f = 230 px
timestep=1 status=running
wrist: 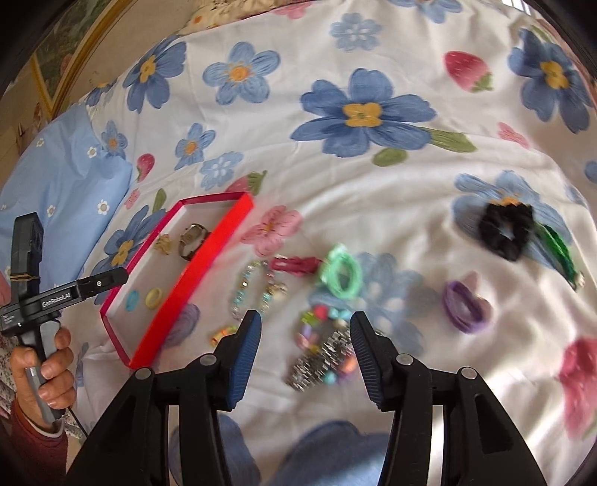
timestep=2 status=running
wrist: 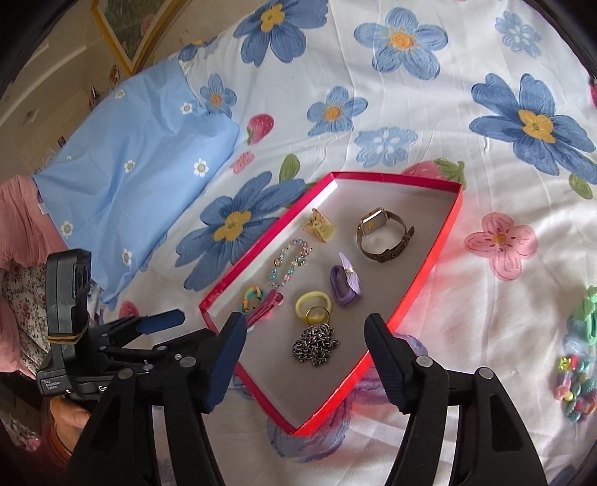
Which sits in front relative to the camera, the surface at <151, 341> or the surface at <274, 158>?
The surface at <151, 341>.
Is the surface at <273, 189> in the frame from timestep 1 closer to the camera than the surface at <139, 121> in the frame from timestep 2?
Yes.
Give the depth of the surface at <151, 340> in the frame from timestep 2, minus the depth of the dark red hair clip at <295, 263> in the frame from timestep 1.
67 millimeters.
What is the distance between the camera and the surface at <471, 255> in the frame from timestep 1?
167 millimeters.
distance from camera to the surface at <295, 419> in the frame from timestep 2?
151 millimeters.
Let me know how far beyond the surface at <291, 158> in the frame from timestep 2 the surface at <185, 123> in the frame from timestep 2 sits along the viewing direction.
170 millimeters.
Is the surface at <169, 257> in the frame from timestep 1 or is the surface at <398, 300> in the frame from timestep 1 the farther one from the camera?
The surface at <169, 257> in the frame from timestep 1.
